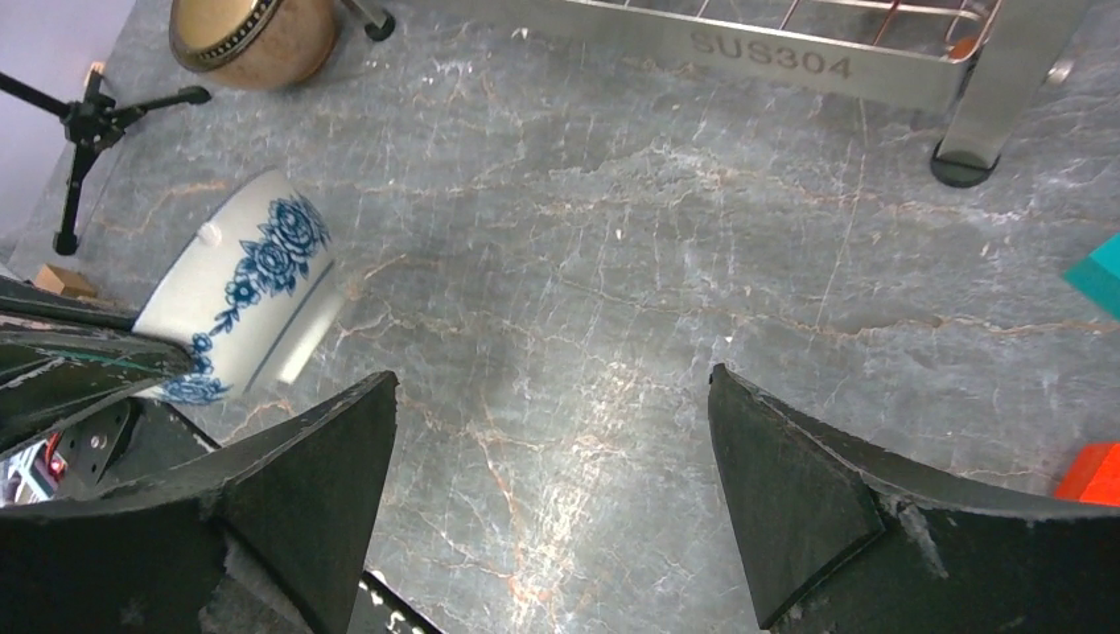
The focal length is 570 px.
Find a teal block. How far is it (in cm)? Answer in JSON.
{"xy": [1094, 276], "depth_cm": 20.0}
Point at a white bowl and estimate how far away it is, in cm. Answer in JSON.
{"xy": [246, 297], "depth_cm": 21.8}
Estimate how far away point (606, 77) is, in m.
0.325
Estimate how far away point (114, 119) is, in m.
0.515
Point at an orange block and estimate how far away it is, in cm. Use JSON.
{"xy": [1090, 485], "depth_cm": 18.2}
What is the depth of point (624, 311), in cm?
28.8
